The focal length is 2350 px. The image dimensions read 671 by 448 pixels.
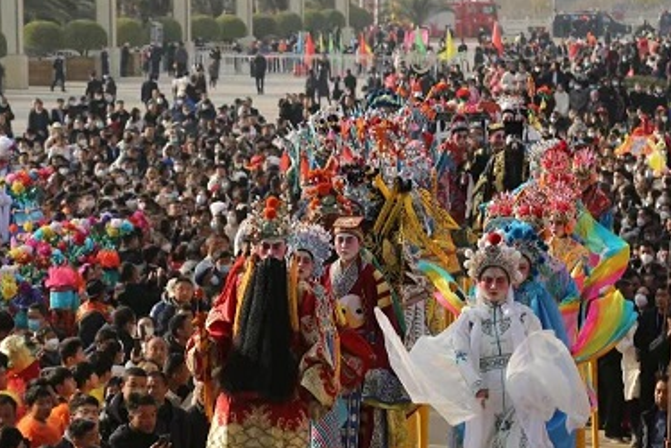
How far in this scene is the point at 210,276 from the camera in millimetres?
16645

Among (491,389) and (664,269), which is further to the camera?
(664,269)

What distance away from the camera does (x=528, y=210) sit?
44.0ft

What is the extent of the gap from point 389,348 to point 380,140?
6453mm

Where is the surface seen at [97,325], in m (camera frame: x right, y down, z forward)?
(-1.50, 0.64, 14.85)

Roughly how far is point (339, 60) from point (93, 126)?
1085 inches

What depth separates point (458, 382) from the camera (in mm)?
10100

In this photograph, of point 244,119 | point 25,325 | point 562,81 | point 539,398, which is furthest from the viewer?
point 562,81

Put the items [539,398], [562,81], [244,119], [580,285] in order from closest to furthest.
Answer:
[539,398] < [580,285] < [244,119] < [562,81]

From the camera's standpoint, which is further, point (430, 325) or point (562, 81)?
point (562, 81)

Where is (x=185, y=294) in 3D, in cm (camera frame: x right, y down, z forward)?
(-96, 45, 1504)

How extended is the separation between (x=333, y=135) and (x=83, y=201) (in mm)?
4370

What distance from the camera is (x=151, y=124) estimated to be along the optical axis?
33460 millimetres

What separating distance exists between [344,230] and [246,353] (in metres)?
1.35

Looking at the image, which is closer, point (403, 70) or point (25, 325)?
point (25, 325)

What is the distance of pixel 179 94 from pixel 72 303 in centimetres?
2672

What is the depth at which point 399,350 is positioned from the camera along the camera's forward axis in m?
10.0

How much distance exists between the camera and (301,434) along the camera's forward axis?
33.7ft

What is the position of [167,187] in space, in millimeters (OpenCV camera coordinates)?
(-1713, -373, 23992)

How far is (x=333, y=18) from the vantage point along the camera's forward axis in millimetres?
79094

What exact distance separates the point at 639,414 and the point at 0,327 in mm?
3972

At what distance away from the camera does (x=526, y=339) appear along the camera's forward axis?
33.2ft

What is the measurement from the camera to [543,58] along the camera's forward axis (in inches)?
2059
